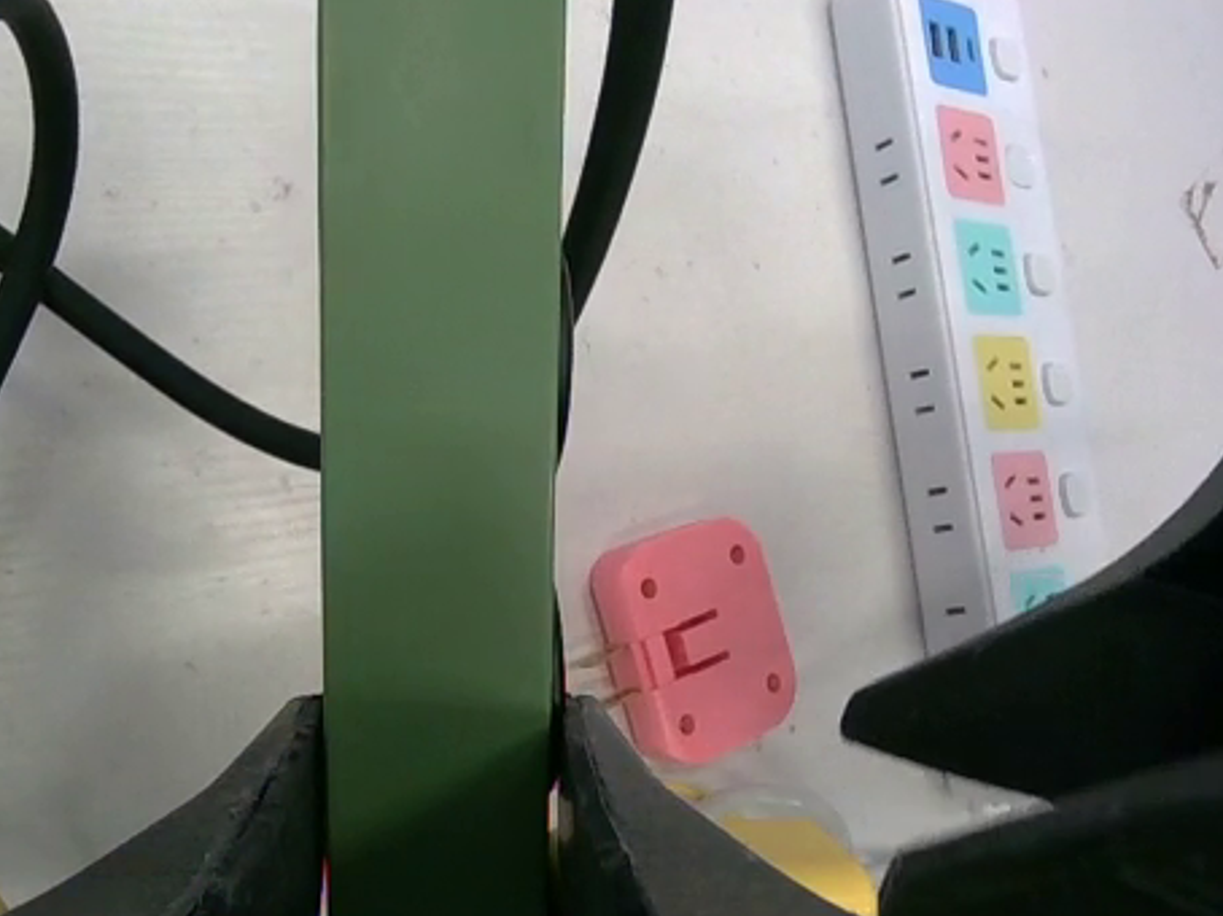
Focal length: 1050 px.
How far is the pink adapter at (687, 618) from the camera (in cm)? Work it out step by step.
Actual size ~ 6.6 cm
Edge pixels: (665, 533), (724, 754)
Apparent size = sqrt((724 - 665)**2 + (754 - 533)**2) = 229 px
Distance = focal length * actual size / apparent size = 1050 * 6.6 / 229 = 30.3 cm
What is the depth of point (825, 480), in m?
0.360
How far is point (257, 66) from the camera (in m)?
0.267
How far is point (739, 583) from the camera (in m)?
0.312
